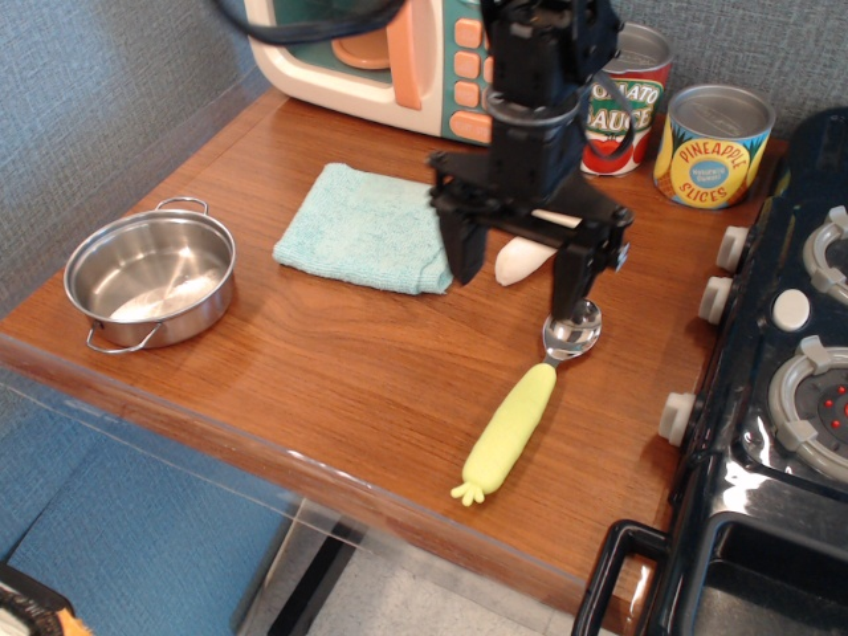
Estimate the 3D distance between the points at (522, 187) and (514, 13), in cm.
7.4
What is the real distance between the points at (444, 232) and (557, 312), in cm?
6.7
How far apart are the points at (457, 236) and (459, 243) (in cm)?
0.4
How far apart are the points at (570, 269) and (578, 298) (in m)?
0.019
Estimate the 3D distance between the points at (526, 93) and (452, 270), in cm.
11.4
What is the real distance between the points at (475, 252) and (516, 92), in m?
0.107
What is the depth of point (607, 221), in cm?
34.9
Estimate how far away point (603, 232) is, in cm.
36.3
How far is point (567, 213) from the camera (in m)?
0.354
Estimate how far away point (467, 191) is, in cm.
38.9
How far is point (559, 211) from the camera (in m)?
0.355
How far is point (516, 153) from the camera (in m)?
0.346
